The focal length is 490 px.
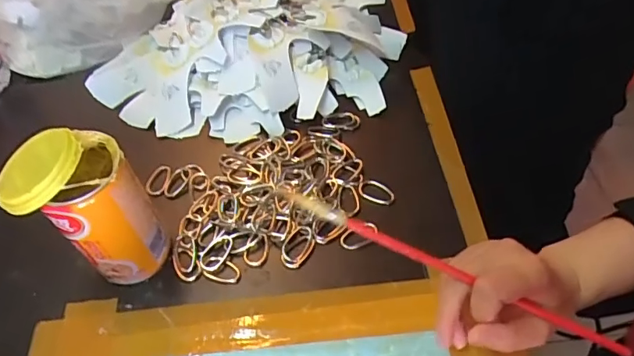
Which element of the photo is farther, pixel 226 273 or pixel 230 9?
pixel 230 9

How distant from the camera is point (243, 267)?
41.0cm

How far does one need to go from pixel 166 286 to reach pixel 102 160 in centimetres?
11.4

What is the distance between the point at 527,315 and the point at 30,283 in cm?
39.3

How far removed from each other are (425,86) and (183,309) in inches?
13.01

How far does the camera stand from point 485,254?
338 mm

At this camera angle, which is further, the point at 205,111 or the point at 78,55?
the point at 78,55

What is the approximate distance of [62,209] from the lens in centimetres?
32.0

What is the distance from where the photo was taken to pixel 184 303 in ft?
1.297

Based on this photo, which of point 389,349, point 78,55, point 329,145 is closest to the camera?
point 389,349

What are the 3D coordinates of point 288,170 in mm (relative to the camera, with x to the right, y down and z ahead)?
(-27, -7, 459)

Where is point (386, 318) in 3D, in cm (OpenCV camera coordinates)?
(5.3, 10.7, 37.6)

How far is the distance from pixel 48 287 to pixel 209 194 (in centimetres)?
15.3

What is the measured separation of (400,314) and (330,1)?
0.344 meters

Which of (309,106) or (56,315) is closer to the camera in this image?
(56,315)

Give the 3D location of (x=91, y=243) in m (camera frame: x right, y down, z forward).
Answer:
(-0.161, 0.047, 0.352)

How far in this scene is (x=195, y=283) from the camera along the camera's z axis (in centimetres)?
40.4

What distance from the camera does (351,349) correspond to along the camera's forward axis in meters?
0.363

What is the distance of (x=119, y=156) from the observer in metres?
0.336

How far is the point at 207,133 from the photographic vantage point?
501 millimetres

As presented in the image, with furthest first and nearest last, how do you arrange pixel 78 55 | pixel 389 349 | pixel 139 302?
pixel 78 55, pixel 139 302, pixel 389 349

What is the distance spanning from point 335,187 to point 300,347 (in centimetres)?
14.4

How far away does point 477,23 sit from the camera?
598 mm
